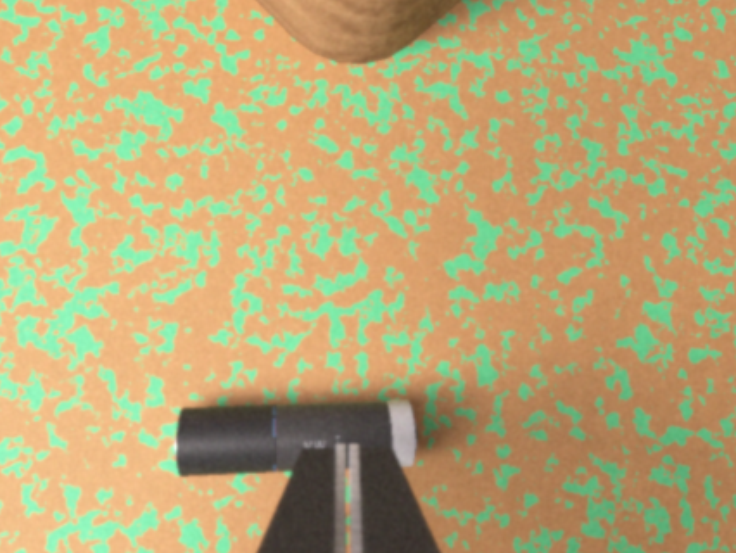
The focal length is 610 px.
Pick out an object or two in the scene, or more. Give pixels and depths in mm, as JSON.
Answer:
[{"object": "battery", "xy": [285, 434], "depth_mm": 126}]

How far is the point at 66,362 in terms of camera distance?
0.136 m

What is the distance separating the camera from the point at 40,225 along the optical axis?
14.0 centimetres

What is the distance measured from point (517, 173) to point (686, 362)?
6.3 centimetres

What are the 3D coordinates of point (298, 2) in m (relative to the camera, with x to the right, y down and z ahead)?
(-0.016, -0.064, 0.141)

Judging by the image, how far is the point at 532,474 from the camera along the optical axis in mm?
146

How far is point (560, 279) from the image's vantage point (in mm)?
156

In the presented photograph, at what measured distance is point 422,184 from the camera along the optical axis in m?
0.155

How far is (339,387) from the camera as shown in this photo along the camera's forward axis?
143mm

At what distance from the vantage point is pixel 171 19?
6.02 inches

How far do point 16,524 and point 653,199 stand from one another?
0.562 ft

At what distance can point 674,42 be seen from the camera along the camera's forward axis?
172mm

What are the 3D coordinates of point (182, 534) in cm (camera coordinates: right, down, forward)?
(-4.1, 5.7, 13.3)
